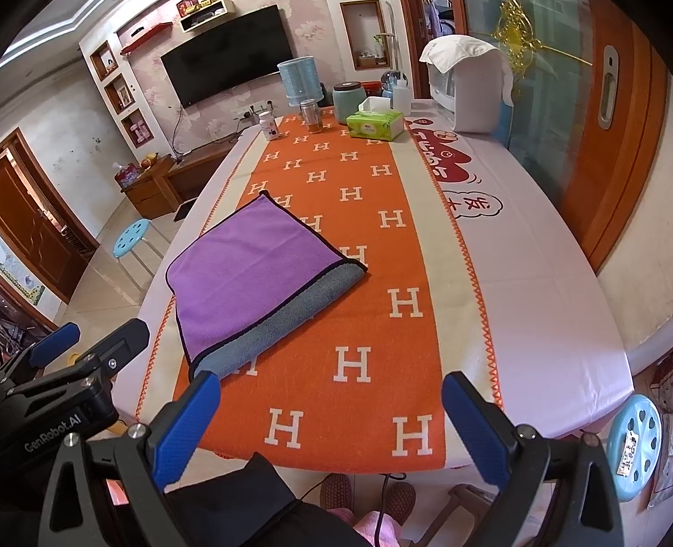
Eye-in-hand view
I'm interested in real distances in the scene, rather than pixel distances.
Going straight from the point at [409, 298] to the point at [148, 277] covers 207.8 cm.
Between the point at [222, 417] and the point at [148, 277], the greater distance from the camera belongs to the point at [148, 277].
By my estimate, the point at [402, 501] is 64.8 cm from the camera.
